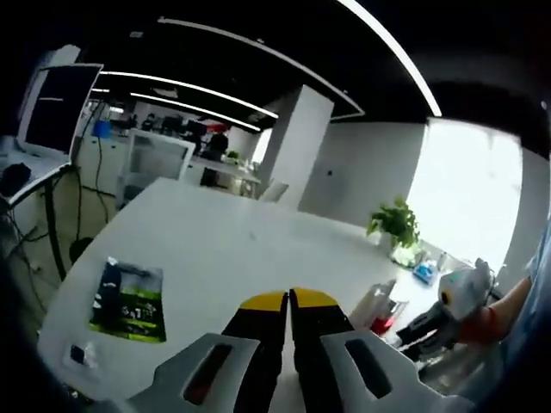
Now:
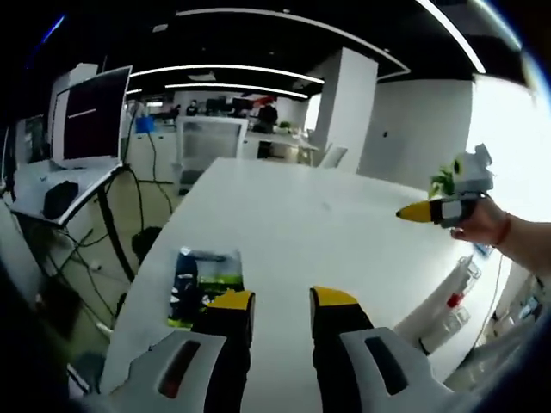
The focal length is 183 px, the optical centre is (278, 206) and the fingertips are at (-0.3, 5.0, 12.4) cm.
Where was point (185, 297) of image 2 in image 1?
[107, 305]
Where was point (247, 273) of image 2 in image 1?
[166, 291]
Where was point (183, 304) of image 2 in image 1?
[104, 310]
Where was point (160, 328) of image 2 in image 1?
[83, 330]
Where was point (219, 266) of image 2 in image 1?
[141, 280]
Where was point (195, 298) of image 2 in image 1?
[115, 306]
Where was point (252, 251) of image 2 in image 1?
[175, 271]
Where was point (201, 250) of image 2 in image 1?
[128, 263]
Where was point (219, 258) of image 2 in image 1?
[142, 273]
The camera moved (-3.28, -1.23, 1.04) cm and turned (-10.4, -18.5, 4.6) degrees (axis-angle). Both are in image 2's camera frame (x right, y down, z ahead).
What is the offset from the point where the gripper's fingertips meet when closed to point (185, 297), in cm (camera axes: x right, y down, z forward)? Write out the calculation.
Match in image 1: (107, 305)
Lens distortion: too large to triangulate
Depth ≈ 21.9 cm
Right of the camera ≈ -13.7 cm
Down from the camera ≈ 13.5 cm
Offset = (right, down, depth) - fingertips = (-13.7, 13.5, 21.9) - (-0.3, 5.0, 12.4) = (-13.4, 8.5, 9.5) cm
If I closed now, would that point be between the fingertips? no
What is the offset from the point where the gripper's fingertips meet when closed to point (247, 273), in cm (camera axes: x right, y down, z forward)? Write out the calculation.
Match in image 1: (166, 291)
Lens distortion: too large to triangulate
Depth ≈ 29.4 cm
Right of the camera ≈ -5.4 cm
Down from the camera ≈ 11.4 cm
Offset = (right, down, depth) - fingertips = (-5.4, 11.4, 29.4) - (-0.3, 5.0, 12.4) = (-5.1, 6.4, 17.0) cm
If I closed now, would that point be between the fingertips? no
